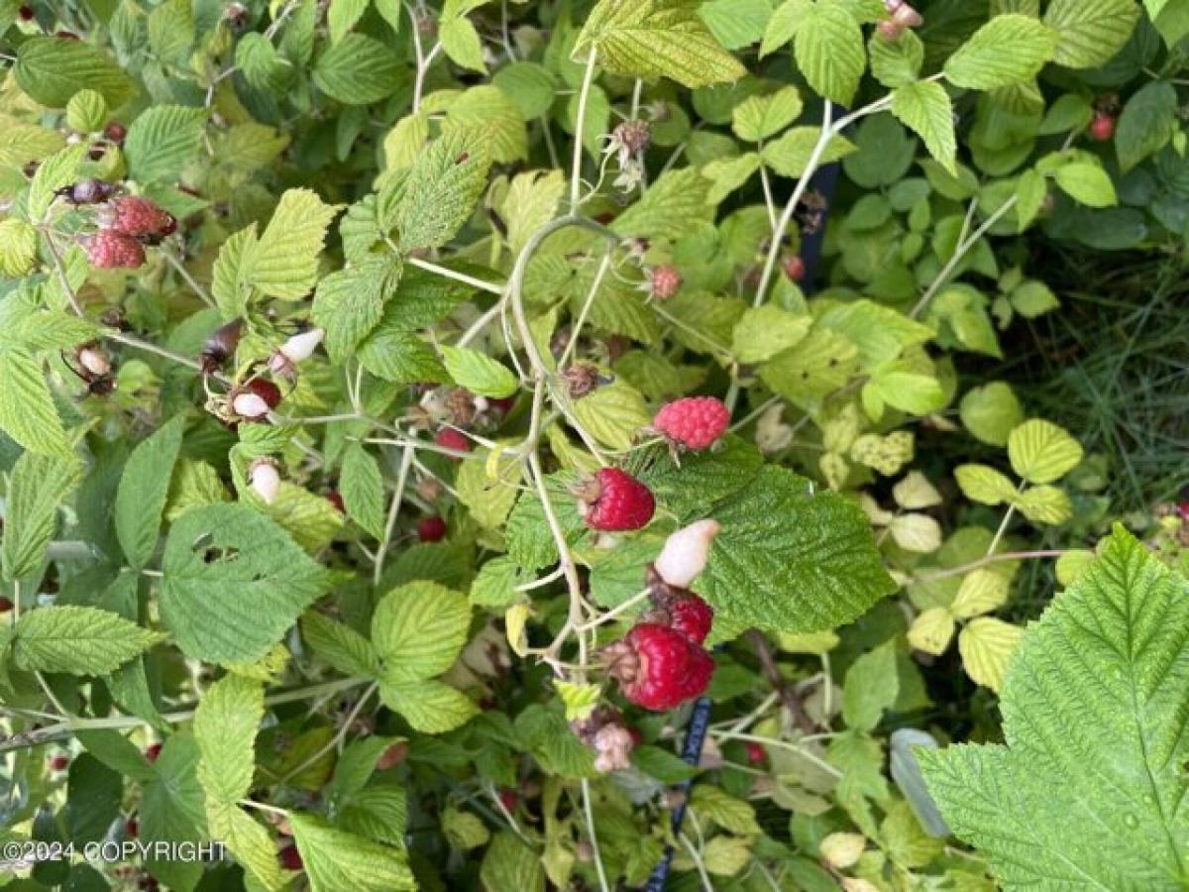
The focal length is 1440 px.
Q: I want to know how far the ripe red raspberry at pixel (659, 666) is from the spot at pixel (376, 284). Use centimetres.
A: Somewhere around 14.0 cm.
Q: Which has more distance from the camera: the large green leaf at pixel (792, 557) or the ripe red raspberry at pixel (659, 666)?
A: The large green leaf is more distant.
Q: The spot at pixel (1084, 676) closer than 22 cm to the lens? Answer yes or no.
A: No
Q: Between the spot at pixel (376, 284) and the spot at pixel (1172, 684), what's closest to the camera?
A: It looks like the spot at pixel (1172, 684) is nearer.
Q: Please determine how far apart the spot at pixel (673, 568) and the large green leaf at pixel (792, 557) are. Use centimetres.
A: Roughly 4.8 cm.
